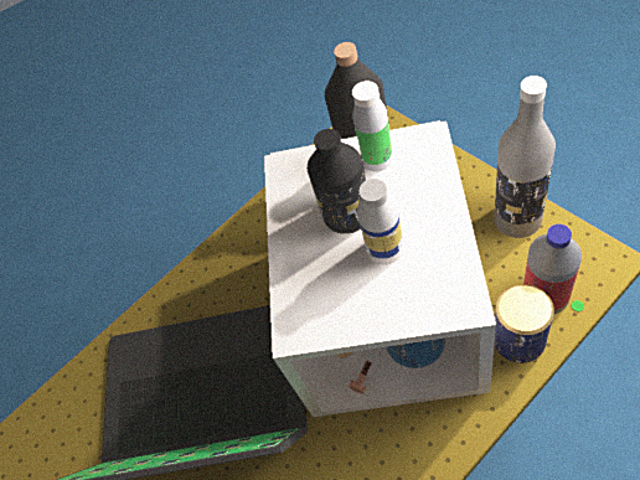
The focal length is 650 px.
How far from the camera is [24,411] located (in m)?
1.05

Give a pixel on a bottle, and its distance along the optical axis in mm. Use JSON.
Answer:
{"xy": [372, 128], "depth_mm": 795}

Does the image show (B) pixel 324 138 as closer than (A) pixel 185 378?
Yes

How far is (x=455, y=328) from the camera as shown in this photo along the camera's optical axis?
2.394ft

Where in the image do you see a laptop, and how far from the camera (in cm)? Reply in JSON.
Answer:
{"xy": [191, 400], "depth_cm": 98.6}

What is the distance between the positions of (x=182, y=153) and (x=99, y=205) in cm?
35.4

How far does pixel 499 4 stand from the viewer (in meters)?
2.49

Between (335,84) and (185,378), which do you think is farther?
(185,378)

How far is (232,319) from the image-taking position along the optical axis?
104.7 cm

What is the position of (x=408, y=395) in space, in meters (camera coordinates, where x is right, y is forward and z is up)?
(0.127, 0.921, -0.221)

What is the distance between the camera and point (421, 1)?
2.58 metres

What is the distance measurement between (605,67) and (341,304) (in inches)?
73.21

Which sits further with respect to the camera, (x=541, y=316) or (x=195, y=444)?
(x=195, y=444)

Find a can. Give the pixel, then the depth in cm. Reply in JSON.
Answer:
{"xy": [522, 323], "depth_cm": 84.7}

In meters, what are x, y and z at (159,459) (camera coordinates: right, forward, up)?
(-0.210, 0.844, -0.288)

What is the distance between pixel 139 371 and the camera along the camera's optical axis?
1030mm

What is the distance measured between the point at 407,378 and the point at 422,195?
0.28 metres

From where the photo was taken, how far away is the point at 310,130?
7.657 feet

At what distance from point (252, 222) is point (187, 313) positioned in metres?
0.20

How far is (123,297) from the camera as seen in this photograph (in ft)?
6.92
